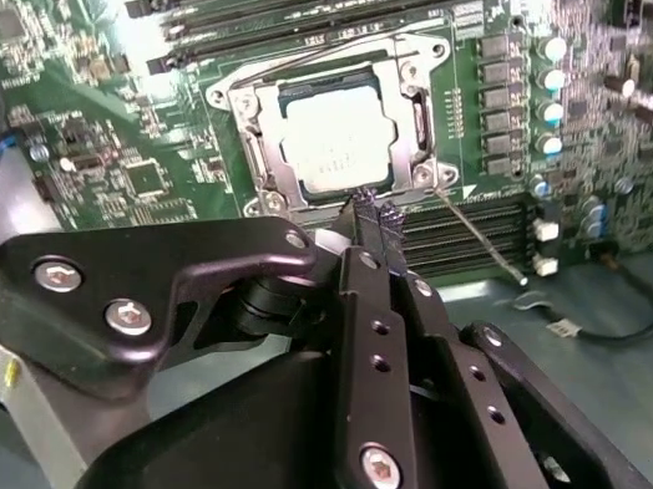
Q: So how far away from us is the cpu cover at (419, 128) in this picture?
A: Approximately 8.4 in.
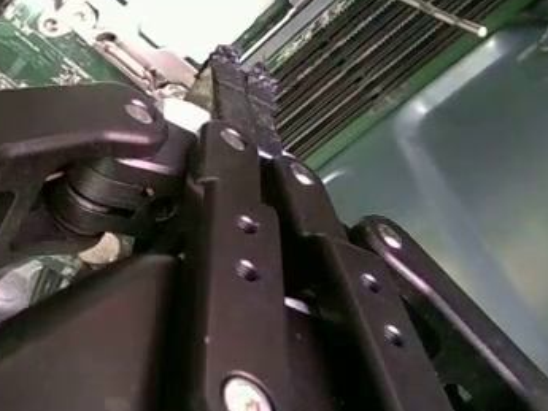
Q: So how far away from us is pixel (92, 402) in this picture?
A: Approximately 2.5 in.
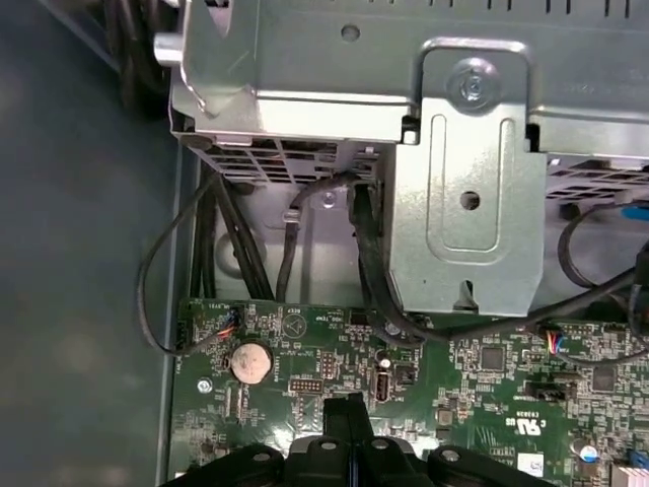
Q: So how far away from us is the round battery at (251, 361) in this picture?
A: Approximately 7.9 in.
